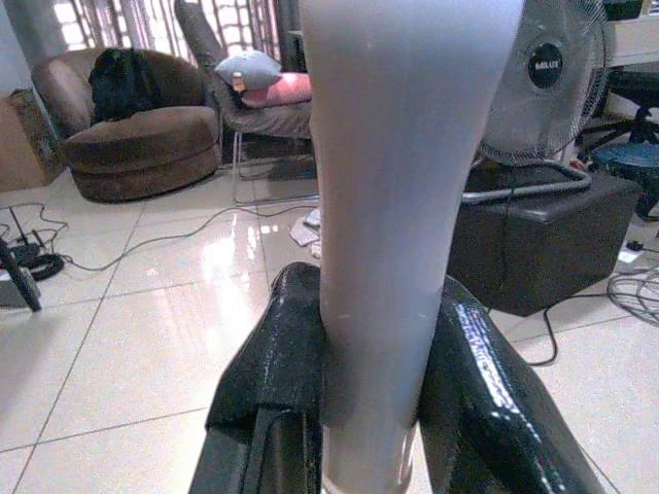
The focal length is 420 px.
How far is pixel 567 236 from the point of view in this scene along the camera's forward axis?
97.7 centimetres

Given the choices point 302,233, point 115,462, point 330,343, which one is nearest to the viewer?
point 330,343

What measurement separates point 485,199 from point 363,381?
998mm

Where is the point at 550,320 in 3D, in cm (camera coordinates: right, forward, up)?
(53.5, 103.2, -17.9)

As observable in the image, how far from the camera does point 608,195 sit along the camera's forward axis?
1.01 meters

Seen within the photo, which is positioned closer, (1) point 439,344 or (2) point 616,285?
(1) point 439,344

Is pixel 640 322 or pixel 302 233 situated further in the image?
pixel 302 233

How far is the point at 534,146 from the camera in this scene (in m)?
0.98

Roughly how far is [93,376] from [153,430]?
24.7cm

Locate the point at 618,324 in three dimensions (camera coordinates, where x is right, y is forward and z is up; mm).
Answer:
(687, 1008, -185)

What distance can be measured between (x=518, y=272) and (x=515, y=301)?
0.277 ft

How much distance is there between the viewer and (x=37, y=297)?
123.0 cm

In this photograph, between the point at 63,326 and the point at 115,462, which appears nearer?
the point at 115,462

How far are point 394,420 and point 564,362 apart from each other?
1002mm

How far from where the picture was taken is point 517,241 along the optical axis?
971 mm

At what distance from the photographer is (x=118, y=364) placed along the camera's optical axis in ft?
3.29

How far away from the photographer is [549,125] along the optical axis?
0.96 metres

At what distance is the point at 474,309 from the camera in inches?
3.34

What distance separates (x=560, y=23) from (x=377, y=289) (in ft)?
3.52

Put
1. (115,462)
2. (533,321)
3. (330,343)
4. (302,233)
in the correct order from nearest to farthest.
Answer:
(330,343), (115,462), (533,321), (302,233)

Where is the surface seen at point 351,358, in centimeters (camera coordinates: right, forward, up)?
(0.3, 6.8, -1.8)

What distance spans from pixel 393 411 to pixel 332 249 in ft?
0.11

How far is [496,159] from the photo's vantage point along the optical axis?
994 mm
